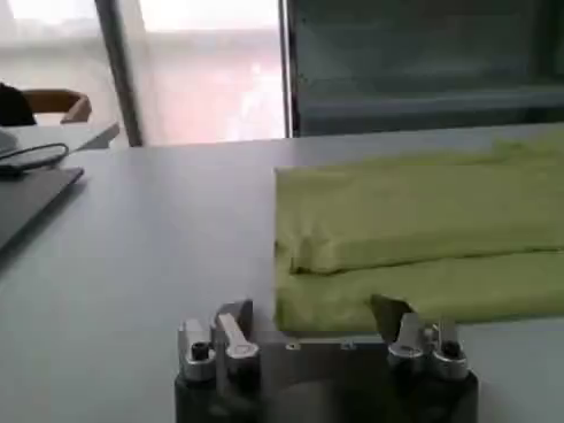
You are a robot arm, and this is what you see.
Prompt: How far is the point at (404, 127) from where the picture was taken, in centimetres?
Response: It's 145.8 centimetres away.

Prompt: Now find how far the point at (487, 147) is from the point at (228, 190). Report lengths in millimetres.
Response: That's roughly 336 millimetres.

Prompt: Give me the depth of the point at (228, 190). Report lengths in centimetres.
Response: I'd say 40.4 centimetres.

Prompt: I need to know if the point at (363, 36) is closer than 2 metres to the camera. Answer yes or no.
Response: Yes

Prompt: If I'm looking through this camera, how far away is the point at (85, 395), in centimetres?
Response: It's 18.3 centimetres away.

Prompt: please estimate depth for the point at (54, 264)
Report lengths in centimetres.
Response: I'd estimate 29.1 centimetres.

